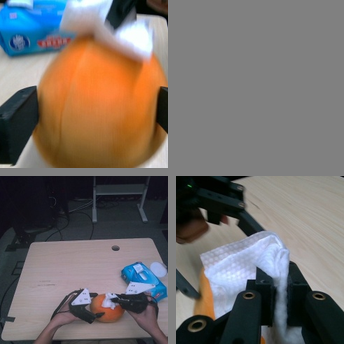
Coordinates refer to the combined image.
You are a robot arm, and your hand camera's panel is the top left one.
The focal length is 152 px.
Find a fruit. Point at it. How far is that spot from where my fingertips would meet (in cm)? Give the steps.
Where the fingertips would meet: pixel (97, 92), depth ≈ 11.2 cm
Fruit: pixel (96, 105), depth ≈ 9.2 cm
Ahead = object depth - fingertip depth = 9.2 - 11.2 = -2.0 cm
Right of the fingertips ≈ -0.2 cm
Down from the fingertips ≈ 0.6 cm
Total distance = sqrt(ahead^2 + right^2 + down^2) = sqrt((-2.0)^2 + (-0.2)^2 + 0.6^2) = 2.1 cm
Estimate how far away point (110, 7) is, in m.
0.10
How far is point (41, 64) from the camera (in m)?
0.27
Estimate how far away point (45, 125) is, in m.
0.09
